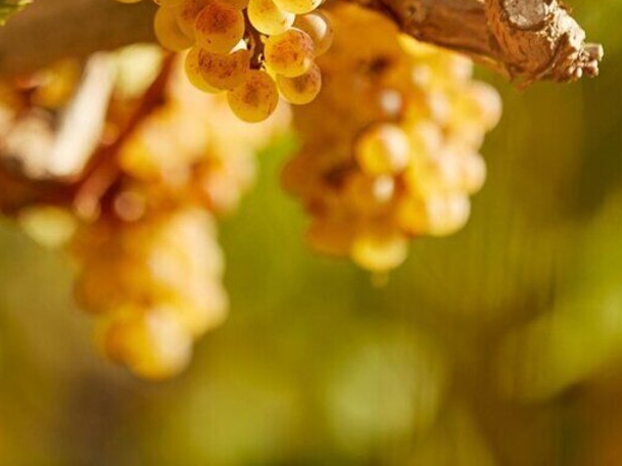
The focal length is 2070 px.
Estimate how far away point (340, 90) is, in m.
0.543
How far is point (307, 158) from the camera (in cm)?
55.7
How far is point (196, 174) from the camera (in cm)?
62.3
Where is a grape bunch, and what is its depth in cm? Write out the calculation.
Location: (168, 230)
Edge pixels: (125, 365), (210, 95)
Size in the image = √((210 - 125)² + (365 - 95)²) = 283 px
Real size ≈ 8.5 cm
Distance = focal length · real size / size in the image = 2070 · 8.5 / 283 = 62.2 cm
